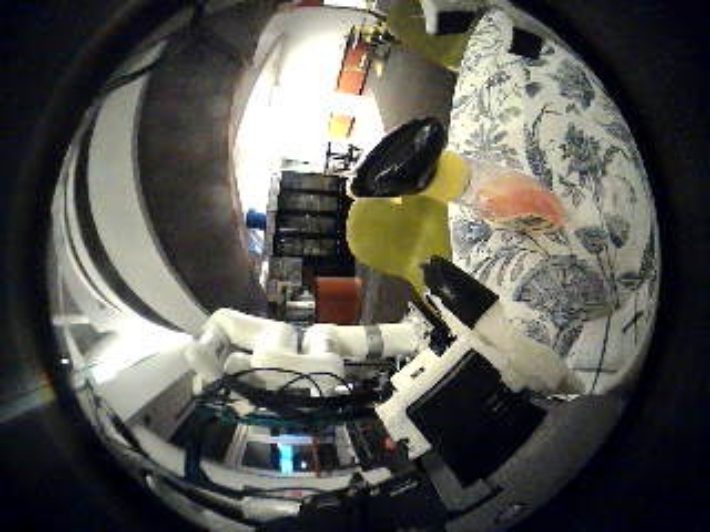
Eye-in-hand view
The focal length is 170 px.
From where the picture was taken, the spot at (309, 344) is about 374 mm away.
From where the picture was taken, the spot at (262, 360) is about 277 mm away.
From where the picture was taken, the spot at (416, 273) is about 888 mm away.
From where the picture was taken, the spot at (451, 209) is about 295 mm away.
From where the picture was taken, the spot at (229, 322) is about 337 mm away.
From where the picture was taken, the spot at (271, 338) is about 328 mm away.
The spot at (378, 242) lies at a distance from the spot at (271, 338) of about 672 mm.
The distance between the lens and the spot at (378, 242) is 863 mm.
